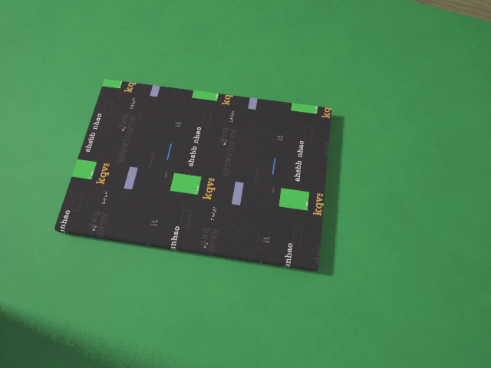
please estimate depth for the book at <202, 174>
291 mm.

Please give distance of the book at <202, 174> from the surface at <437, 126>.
203 mm.

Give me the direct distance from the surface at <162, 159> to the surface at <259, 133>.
81 mm.

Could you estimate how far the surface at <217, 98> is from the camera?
315 mm.

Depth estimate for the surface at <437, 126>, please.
316 mm.

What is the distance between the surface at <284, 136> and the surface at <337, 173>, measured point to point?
53 mm.

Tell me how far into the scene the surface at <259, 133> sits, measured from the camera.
304 mm.

